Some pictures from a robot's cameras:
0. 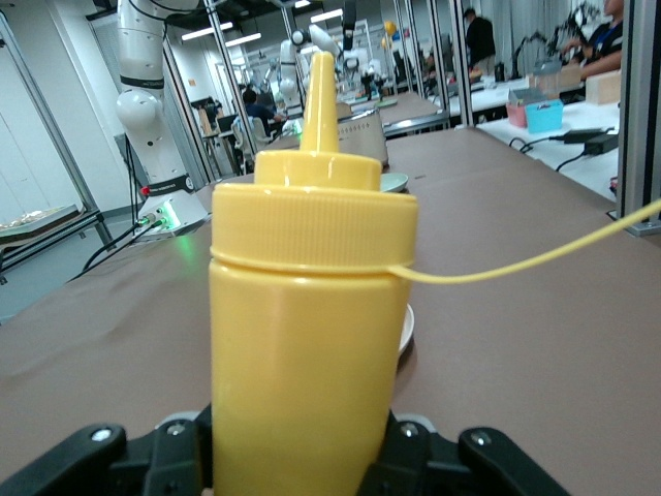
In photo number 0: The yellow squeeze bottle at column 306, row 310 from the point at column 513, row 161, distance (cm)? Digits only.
107.0
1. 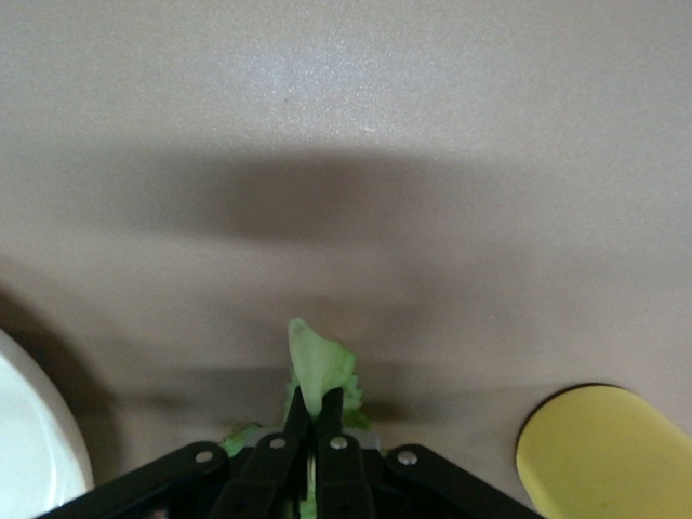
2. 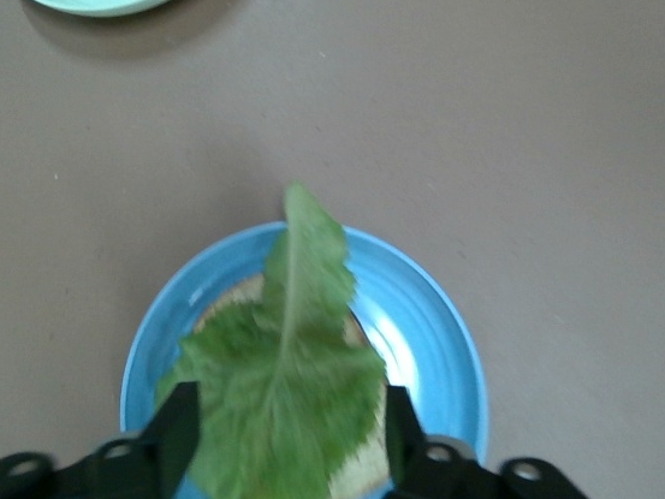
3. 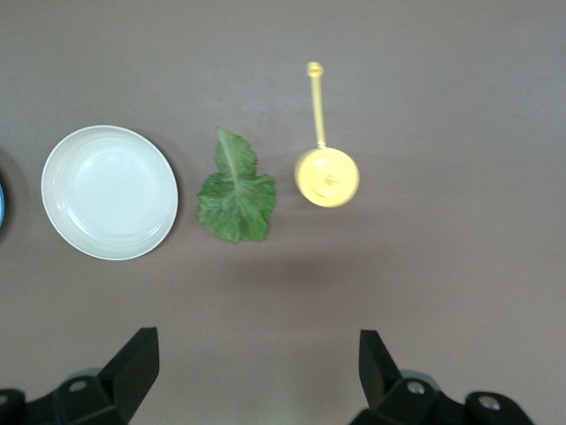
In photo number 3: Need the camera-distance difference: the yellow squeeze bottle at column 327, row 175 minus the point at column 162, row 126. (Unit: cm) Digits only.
-13.1
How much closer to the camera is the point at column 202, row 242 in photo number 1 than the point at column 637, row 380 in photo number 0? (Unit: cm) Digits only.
18.1
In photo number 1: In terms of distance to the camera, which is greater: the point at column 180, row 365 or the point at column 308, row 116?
point at column 180, row 365
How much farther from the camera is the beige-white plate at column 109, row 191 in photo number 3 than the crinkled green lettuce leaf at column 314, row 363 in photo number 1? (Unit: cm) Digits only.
36.1
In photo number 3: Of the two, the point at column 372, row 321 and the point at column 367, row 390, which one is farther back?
point at column 372, row 321
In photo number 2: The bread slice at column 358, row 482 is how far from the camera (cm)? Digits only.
25.3
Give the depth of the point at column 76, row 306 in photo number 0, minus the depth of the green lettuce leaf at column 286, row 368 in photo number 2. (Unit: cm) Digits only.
56.7
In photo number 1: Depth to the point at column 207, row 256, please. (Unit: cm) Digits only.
15.6
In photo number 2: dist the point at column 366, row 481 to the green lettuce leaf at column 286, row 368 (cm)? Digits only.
7.7
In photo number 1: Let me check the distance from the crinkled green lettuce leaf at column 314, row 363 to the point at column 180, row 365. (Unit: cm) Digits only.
5.8
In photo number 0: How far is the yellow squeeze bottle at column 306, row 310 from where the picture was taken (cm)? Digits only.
8.0
